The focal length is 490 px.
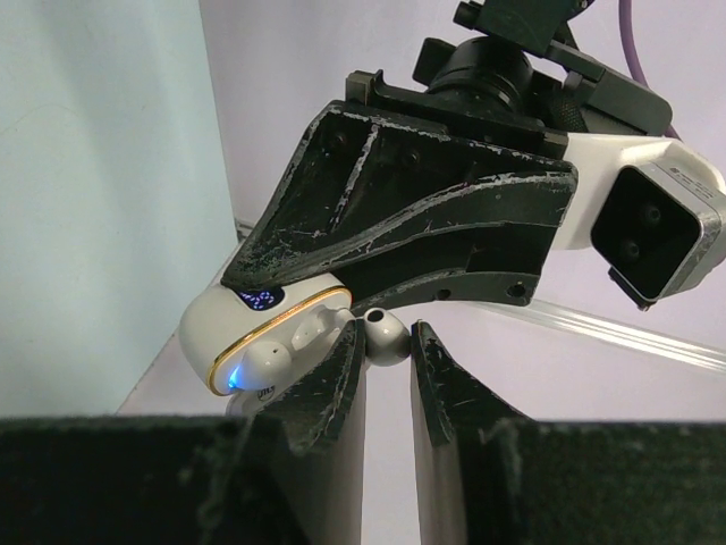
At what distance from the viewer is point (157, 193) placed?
631mm

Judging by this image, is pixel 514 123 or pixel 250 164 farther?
pixel 250 164

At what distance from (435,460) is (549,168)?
136mm

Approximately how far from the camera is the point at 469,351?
80.9cm

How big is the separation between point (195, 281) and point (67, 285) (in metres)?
0.26

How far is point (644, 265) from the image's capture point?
183 millimetres

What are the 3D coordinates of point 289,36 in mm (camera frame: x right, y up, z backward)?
(-100, 324, -677)

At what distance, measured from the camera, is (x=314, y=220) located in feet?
0.56

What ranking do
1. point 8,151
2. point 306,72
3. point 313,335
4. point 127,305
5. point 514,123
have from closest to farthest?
point 313,335 < point 514,123 < point 8,151 < point 127,305 < point 306,72

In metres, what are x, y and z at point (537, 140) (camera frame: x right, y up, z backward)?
(0.066, 0.050, -0.180)

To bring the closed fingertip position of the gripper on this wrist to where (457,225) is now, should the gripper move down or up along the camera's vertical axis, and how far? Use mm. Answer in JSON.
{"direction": "up", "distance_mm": 35}

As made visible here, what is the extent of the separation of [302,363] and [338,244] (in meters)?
0.04

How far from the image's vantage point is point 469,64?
238 mm

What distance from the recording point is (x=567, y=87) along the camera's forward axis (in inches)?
9.41

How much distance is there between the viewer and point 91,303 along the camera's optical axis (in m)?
0.57

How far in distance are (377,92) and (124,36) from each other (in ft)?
1.43

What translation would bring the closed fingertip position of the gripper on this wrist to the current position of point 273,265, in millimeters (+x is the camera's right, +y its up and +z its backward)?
(-36, 20, -8)

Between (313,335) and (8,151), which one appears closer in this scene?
(313,335)

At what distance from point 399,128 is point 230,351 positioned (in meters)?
0.10

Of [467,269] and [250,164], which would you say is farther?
[250,164]

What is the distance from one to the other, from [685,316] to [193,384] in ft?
2.61

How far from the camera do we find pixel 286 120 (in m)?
0.77

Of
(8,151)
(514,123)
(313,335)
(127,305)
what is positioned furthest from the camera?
(127,305)

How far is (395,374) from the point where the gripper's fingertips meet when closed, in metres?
0.65

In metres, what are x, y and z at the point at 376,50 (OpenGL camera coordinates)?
(0.018, 0.297, -0.653)

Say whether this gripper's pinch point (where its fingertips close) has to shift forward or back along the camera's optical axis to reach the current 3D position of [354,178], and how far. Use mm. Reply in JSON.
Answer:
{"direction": "forward", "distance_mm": 27}

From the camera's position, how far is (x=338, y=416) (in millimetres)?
78
